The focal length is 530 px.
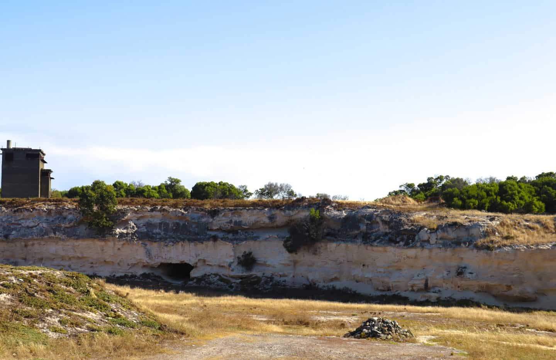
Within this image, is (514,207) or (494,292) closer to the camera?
(494,292)

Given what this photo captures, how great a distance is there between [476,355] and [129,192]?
2576 inches

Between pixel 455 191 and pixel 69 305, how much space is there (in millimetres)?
38968

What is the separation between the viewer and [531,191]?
48.2 meters

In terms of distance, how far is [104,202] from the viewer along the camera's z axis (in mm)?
44062

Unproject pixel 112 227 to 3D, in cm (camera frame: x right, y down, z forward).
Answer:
(-1382, 393, 4409)

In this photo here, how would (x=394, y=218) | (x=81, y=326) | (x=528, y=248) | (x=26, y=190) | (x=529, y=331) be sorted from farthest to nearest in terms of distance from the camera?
(x=26, y=190) > (x=394, y=218) > (x=528, y=248) > (x=529, y=331) > (x=81, y=326)

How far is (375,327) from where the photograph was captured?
20141 mm

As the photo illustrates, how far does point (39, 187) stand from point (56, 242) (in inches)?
431

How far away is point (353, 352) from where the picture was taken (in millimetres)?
16750

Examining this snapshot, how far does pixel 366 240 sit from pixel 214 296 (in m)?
11.8

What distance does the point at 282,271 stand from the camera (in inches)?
1642

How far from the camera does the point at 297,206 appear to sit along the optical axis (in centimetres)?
4341

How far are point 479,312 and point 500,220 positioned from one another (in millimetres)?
10222

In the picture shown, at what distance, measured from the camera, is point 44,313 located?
17.4 metres

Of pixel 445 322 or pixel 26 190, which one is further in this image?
pixel 26 190

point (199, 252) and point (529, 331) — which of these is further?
point (199, 252)

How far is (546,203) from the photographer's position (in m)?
48.3

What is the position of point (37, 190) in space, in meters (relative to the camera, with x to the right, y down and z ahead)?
(-23.76, 1.03, 52.19)

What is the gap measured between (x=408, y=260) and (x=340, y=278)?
5.56 meters

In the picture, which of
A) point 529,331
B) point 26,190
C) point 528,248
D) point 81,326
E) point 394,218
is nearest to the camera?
point 81,326

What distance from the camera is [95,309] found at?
1944 centimetres

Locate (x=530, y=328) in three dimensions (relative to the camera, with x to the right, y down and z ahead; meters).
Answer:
(11.20, 6.60, 23.44)
